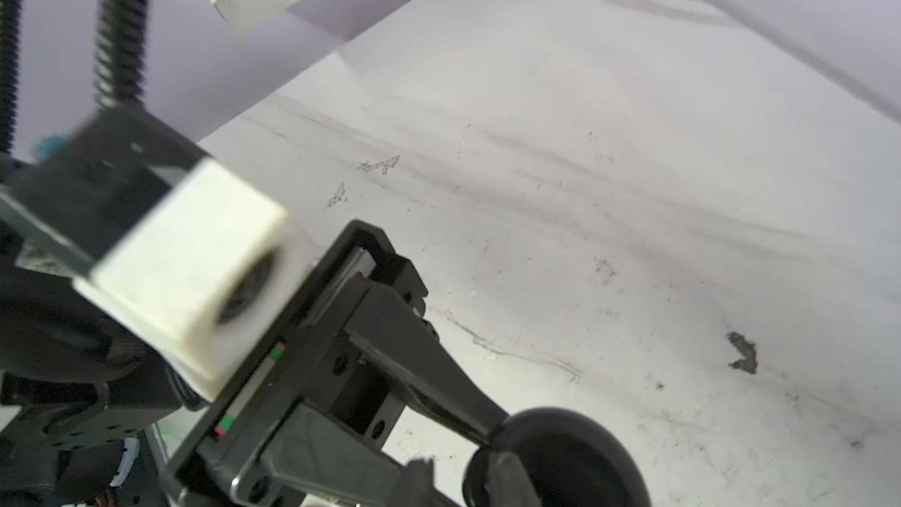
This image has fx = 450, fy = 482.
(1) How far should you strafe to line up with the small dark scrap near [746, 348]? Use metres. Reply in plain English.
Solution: Should be 0.234 m right.
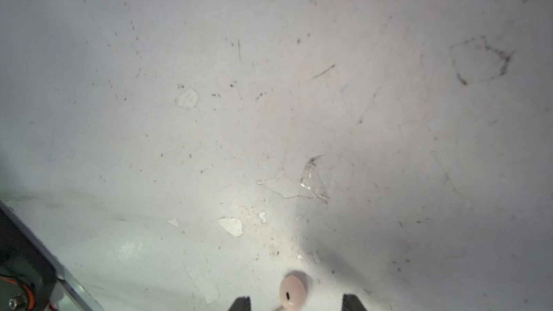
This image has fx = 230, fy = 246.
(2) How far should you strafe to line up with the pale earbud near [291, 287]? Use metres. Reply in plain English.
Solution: Should be 0.002 m left.
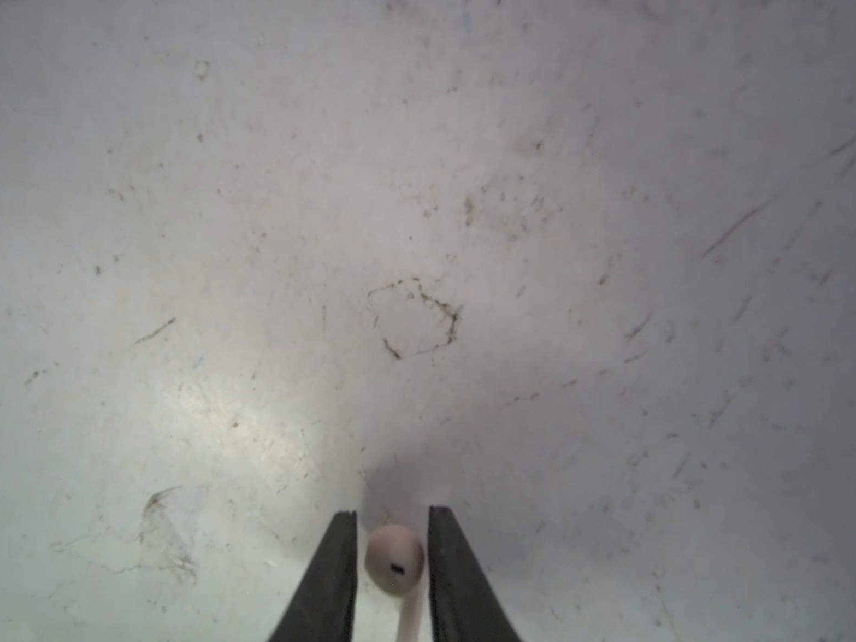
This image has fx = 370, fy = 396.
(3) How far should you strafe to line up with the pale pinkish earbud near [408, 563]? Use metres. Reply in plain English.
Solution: Should be 0.004 m right.
